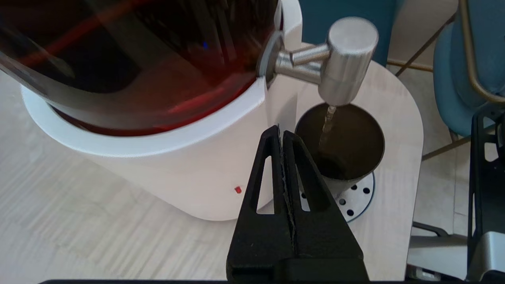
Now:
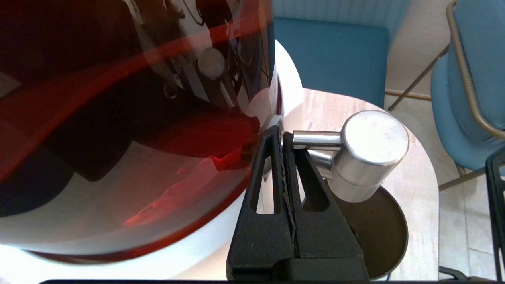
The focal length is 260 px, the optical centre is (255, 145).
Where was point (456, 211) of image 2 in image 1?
[447, 179]
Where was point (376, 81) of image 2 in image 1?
[378, 47]
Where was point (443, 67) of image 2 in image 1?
[448, 30]
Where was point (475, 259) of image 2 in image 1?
[459, 222]
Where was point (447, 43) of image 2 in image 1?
[453, 11]
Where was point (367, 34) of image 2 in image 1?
out of view
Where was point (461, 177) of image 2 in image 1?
[453, 143]
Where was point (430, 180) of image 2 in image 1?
[417, 128]
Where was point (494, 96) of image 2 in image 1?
[491, 59]
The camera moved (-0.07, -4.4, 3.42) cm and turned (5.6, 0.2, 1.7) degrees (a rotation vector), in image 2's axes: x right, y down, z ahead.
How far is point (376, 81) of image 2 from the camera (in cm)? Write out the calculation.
Match in image 1: (378, 47)
Lens distortion: small
Corrected for the turn = (378, 47) rotated by (-5.6, -0.2, -1.7) degrees = (371, 72)
Disparity in y = 72 − 81 = -9 px, too small to triangulate
Estimated depth ≈ 87.8 cm
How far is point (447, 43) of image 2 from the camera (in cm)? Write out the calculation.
Match in image 1: (453, 11)
Lens distortion: small
Corrected for the turn = (453, 11) rotated by (-5.6, -0.2, -1.7) degrees = (439, 37)
Disparity in x = 439 − 447 = -8 px, too small to triangulate
Estimated depth ≈ 100.8 cm
